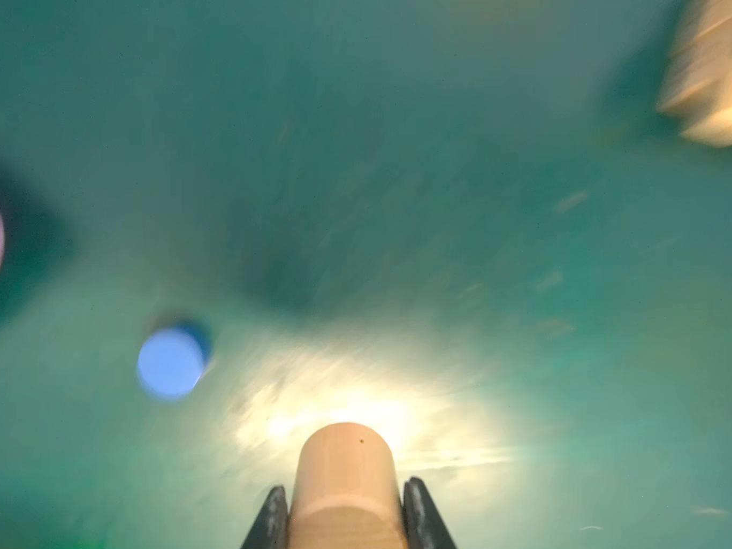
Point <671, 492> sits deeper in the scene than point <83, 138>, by 5 centimeters.
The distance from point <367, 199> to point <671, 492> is 23 centimeters.
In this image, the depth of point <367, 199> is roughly 18 centimeters.
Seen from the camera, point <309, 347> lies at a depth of 18 centimeters.
